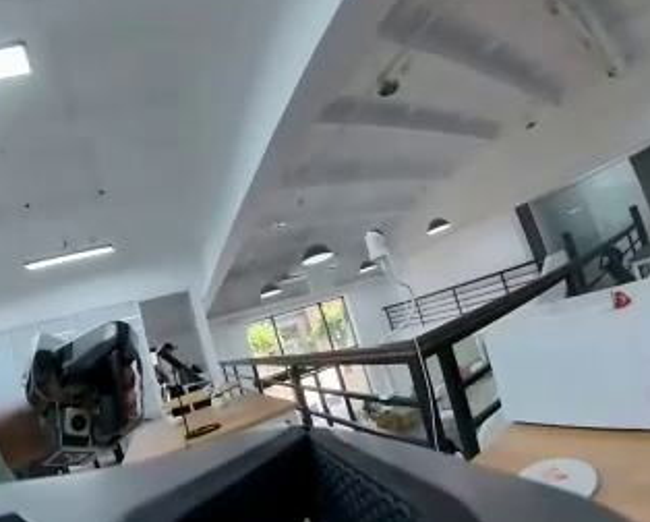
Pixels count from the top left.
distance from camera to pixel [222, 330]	7.2 metres
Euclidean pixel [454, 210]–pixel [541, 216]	2.1 metres
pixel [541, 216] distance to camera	6.6 metres
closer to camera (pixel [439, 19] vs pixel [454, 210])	pixel [439, 19]
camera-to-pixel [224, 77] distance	2.2 metres
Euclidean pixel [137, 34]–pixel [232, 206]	1.7 metres
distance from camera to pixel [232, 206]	2.5 metres
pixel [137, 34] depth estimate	2.0 metres
